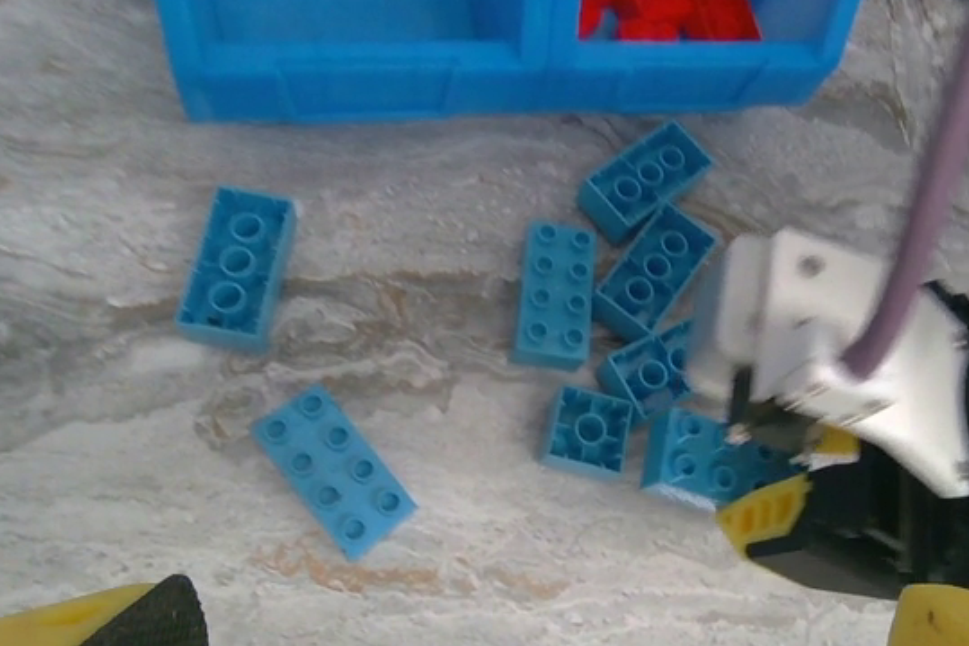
[request] Does moving the blue brick at (315, 447) leftward, as the camera sees it, eat into the gap between it and the studs-up brick at (551, 335)?
[reply] no
[request] Nudging the blue brick at (315, 447) sideways with fingers on its left side in the camera's view: toward the gripper or away from the gripper?
[reply] toward the gripper
[request] Seen through the back of a slide of this image, which side holds the bright blue bin at (295, 24), right or left?
[reply] right
